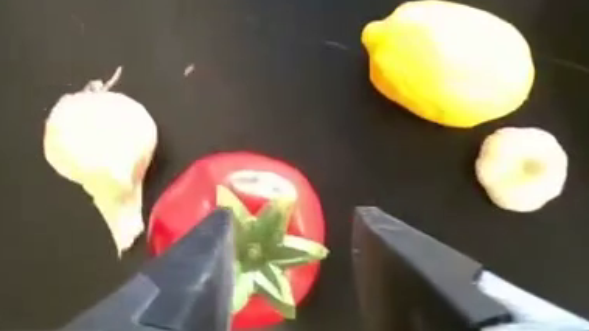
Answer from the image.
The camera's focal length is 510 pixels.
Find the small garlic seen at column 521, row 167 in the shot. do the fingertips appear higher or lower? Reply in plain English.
The fingertips are lower in the shot.
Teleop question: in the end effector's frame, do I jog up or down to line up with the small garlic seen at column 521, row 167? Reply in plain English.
You'd move down.
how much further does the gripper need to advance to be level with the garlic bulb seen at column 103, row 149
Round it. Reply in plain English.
Close to 9 cm.
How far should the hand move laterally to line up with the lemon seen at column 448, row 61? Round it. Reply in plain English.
6 cm to the right, more or less.
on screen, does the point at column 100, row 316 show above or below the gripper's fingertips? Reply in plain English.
The point at column 100, row 316 appears below the gripper's fingertips in the 2D image.
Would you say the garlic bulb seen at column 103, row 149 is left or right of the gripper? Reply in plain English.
Left, no doubt.
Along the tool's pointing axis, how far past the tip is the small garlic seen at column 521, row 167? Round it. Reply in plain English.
That'd be 9 cm.
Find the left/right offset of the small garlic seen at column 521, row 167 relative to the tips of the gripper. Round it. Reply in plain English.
I'd say 10 cm to the right.
